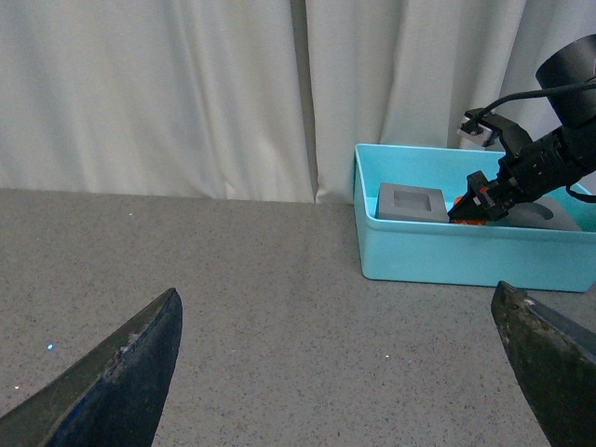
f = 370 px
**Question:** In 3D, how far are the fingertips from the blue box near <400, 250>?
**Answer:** 15.2 in

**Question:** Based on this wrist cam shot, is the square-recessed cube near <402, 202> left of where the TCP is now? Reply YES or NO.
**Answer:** NO

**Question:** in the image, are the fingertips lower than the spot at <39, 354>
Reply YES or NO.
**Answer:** NO

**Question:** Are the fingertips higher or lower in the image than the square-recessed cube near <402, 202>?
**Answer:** lower

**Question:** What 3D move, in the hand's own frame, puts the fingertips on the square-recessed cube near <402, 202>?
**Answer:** right 5.5 in, then down 6.3 in, then forward 15.4 in

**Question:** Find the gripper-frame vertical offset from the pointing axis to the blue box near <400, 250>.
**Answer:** down 7.5 in

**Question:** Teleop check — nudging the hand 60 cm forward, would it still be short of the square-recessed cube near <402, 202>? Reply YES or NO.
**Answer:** NO

